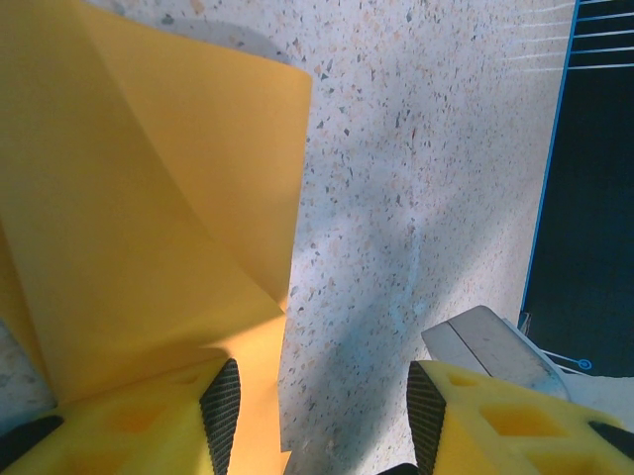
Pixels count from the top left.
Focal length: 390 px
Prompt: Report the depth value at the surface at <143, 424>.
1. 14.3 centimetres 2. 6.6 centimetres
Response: 2

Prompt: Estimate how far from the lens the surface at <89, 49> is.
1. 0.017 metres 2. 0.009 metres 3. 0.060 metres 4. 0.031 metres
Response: 3

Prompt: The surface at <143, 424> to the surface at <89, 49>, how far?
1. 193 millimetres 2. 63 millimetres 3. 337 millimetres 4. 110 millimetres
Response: 2

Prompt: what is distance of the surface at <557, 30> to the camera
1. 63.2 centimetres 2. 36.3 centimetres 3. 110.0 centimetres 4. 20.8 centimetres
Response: 2

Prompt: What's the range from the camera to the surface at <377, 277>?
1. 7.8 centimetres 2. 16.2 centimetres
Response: 2

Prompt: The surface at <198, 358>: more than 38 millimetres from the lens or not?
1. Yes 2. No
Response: 1

